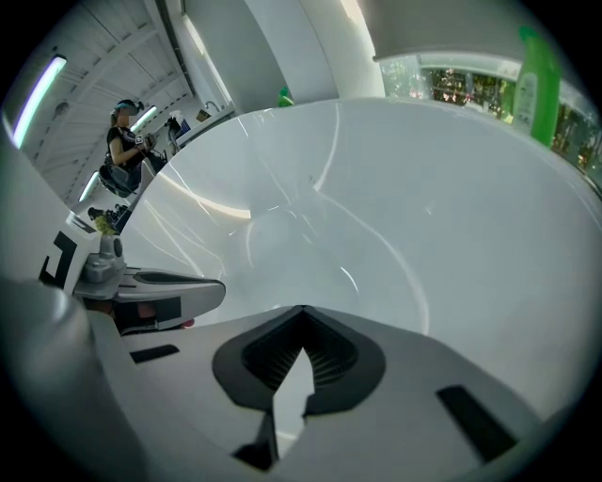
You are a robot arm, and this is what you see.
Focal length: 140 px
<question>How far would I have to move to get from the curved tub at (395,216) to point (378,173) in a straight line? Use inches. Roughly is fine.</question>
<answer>3</answer>
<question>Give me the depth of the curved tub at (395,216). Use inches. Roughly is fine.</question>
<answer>8</answer>
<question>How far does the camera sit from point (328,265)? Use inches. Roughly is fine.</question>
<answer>17</answer>
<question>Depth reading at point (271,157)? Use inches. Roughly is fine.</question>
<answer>22</answer>
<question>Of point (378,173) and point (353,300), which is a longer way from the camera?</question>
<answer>point (353,300)</answer>
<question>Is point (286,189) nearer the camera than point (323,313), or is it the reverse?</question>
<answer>point (323,313)</answer>
